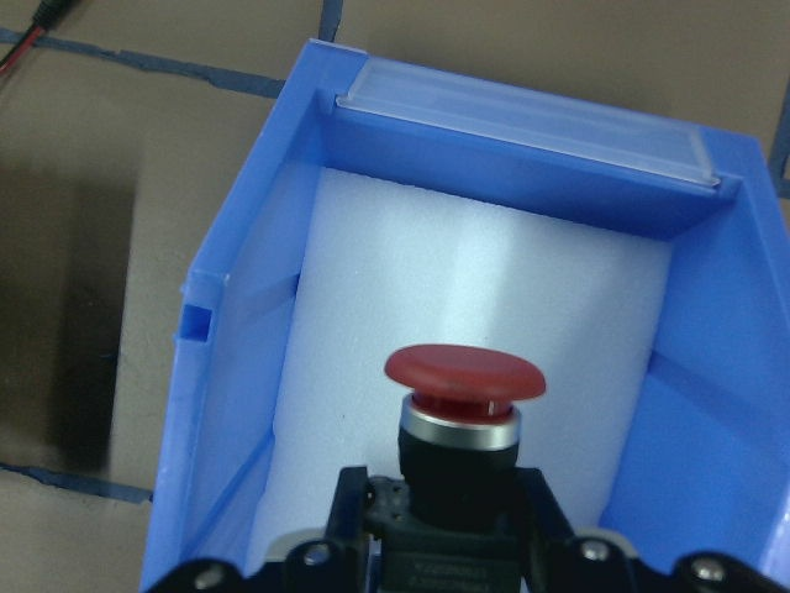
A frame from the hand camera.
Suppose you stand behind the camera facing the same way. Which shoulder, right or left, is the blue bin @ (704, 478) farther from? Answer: Left
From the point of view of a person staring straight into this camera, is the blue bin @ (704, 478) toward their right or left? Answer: Left
